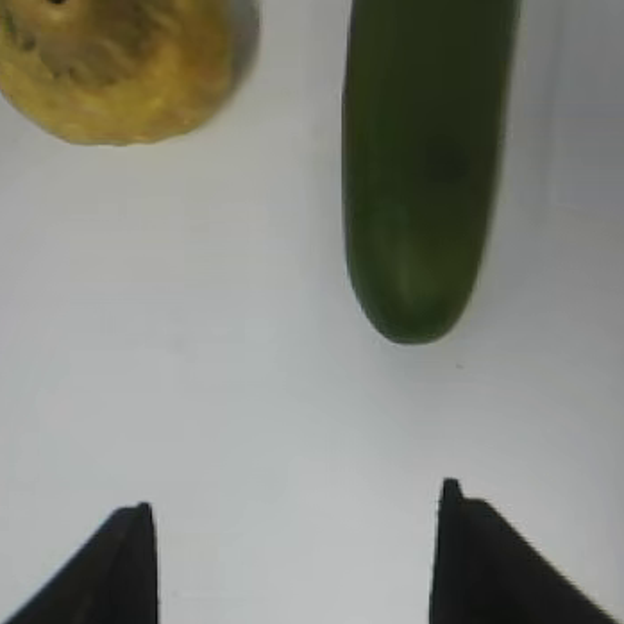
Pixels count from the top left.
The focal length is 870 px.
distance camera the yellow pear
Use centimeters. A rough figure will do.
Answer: 23 centimeters
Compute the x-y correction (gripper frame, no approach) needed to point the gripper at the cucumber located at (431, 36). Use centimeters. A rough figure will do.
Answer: right: 4 centimeters, up: 6 centimeters
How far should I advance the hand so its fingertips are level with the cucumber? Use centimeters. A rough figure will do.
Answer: 16 centimeters
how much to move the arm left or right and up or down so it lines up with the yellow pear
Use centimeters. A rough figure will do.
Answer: left: 5 centimeters, up: 5 centimeters
